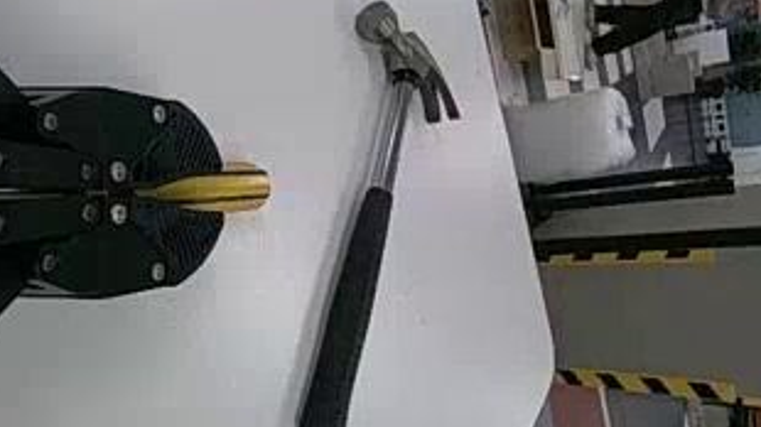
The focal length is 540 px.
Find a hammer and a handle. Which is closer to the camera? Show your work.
Hammer: at (413, 72), depth ≈ 34.3 cm
Handle: at (322, 418), depth ≈ 25.1 cm
Comparison: 25.1 < 34.3
Answer: handle
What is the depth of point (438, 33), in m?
0.423
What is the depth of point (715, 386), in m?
2.179
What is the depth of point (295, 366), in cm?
25.9
